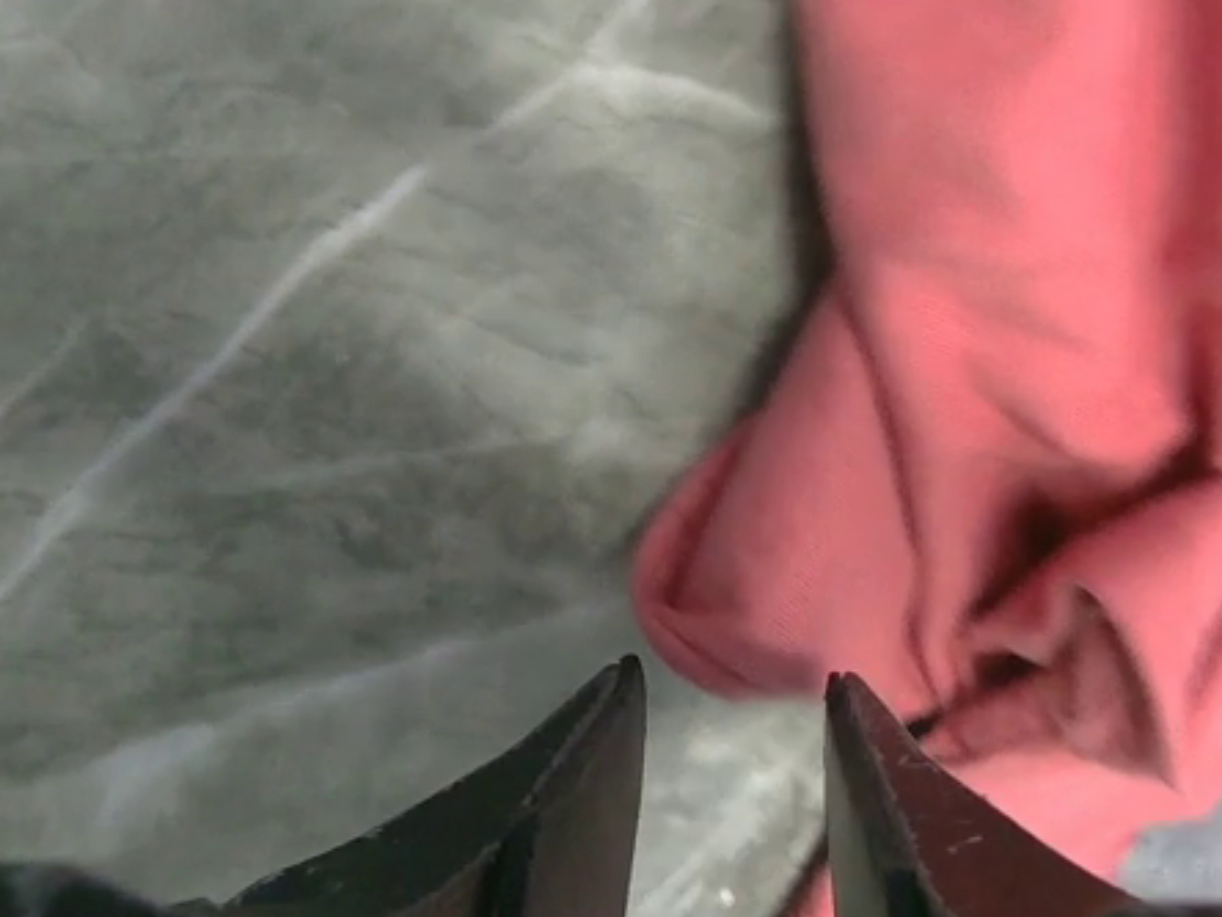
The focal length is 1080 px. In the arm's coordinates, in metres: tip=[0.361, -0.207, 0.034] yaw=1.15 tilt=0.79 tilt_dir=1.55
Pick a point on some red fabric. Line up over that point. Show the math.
Red fabric: pixel (1204, 183)
Spot straight below the gripper: (707, 672)
Error right in the image ≈ 0.064 m
Error up in the image ≈ 0.062 m
Image right, in the arm's axes = (cos(yaw), sin(yaw)) = (cos(1.15), sin(1.15)) = (0.408, 0.913)
Image up, in the arm's axes = (-sin(yaw), cos(yaw)) = (-0.913, 0.408)
Move = error right × image right + error up × image up = 0.064 × (0.408, 0.913) + 0.062 × (-0.913, 0.408) = (-0.030, 0.084) m
Target = tip + move = (0.361, -0.207) + (-0.030, 0.084) = (0.331, -0.123) m
Distance to move = √((-0.030)² + 0.084²) = 0.089 m
Already lined up (within 0.02 m)? 0.089 ≥ 0.02, so no
